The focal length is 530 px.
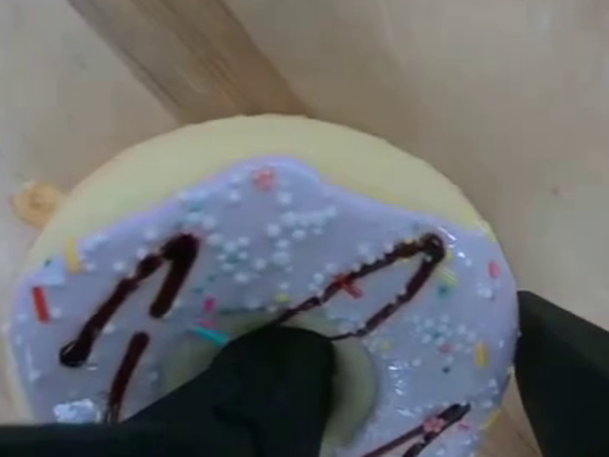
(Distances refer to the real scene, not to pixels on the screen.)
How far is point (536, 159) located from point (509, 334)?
0.036m

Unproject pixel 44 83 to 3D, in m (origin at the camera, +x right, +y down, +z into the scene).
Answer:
(-0.043, -0.025, 0.094)

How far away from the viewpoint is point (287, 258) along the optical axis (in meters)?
0.077

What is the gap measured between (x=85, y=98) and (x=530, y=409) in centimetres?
9.5

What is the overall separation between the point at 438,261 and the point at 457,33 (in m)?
0.041

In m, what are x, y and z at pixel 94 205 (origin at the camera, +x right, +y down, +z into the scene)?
(-0.029, -0.003, 0.079)

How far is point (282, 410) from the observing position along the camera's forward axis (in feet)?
0.222

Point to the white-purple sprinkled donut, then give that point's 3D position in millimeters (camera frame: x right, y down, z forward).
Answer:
[174, 276], at (-18, 7, 77)

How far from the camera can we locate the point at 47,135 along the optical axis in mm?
98

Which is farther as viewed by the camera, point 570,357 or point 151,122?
point 151,122

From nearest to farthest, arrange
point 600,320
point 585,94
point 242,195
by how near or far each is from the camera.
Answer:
point 242,195, point 585,94, point 600,320

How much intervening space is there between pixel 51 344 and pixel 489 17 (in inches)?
3.41

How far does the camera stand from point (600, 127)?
0.096 m

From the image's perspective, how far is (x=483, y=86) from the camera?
0.092 metres

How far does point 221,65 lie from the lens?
91 millimetres

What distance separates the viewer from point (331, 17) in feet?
0.285

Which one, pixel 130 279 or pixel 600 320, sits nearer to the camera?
pixel 130 279

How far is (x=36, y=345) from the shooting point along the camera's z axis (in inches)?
3.18
